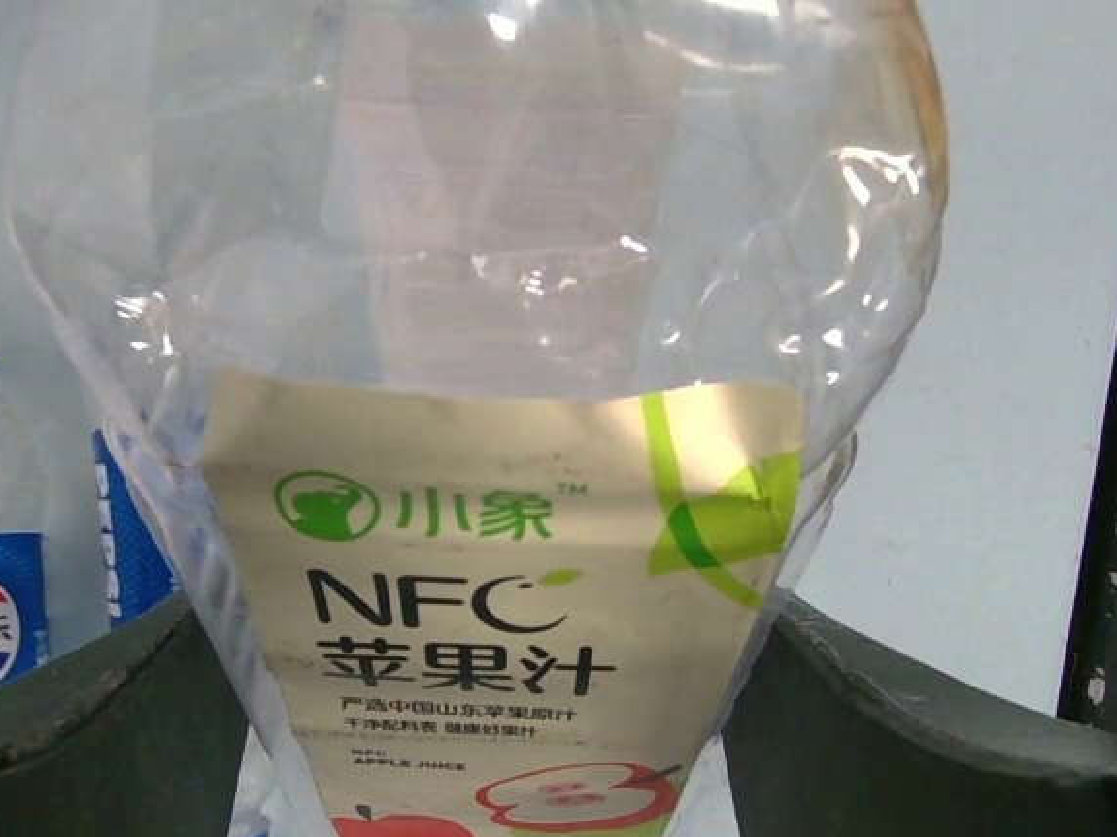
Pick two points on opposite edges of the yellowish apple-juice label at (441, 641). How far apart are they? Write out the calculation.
True span ≈ 5.4 cm
Opposite edges: (258, 637), (744, 650)
Apparent span = sqrt((744 - 258)^2 + (650 - 637)^2) = 486 px
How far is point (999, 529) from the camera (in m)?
0.244
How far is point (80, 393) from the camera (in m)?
0.359
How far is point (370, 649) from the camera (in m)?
0.093
